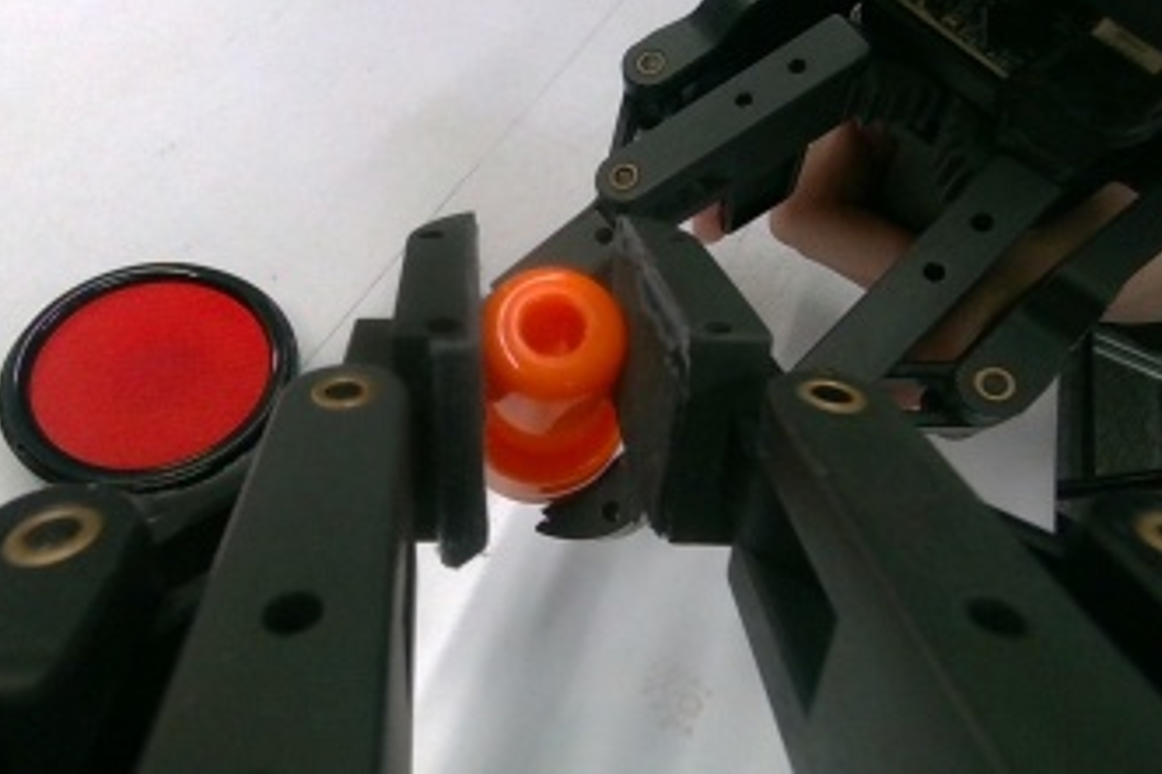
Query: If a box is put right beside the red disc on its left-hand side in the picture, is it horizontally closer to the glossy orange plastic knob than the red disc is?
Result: No
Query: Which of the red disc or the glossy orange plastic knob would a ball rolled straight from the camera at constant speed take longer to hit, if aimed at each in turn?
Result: The red disc
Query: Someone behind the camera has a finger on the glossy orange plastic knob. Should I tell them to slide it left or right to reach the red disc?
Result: Left
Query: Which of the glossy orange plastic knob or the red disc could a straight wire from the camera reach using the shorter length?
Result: The glossy orange plastic knob
